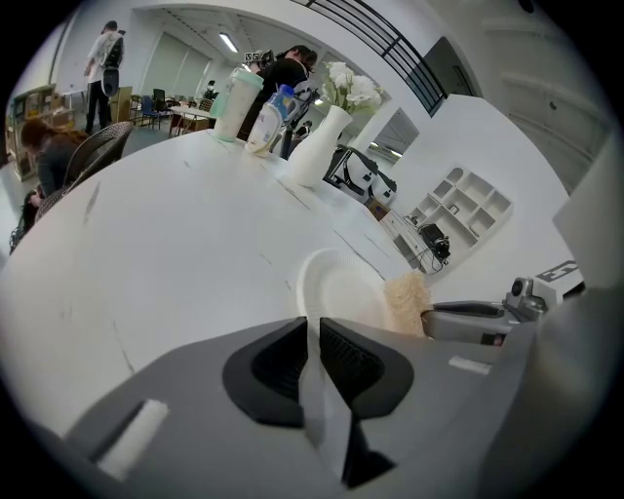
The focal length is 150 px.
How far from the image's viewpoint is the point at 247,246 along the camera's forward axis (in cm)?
14.2

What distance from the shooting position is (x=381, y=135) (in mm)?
3791

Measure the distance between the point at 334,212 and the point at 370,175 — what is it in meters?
2.115

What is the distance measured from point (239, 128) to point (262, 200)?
315 millimetres

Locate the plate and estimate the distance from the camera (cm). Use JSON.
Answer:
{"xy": [341, 287], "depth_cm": 16.8}

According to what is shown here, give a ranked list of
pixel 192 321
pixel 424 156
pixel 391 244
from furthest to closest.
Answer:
1. pixel 424 156
2. pixel 391 244
3. pixel 192 321

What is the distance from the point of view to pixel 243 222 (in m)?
0.160

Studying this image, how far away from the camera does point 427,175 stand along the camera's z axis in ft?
6.361

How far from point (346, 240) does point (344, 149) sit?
2243 mm

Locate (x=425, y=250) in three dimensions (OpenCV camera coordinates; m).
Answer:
(1.284, 0.048, 1.402)

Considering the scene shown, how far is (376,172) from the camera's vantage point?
204.1cm

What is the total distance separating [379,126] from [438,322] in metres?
3.387

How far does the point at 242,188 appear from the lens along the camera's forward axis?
208 millimetres

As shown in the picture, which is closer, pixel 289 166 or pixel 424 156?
pixel 289 166

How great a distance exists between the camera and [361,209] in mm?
581

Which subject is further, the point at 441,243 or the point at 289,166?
the point at 441,243

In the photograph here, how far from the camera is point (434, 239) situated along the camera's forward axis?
1419 millimetres

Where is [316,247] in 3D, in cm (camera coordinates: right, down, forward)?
(0.8, 0.1, 20.8)
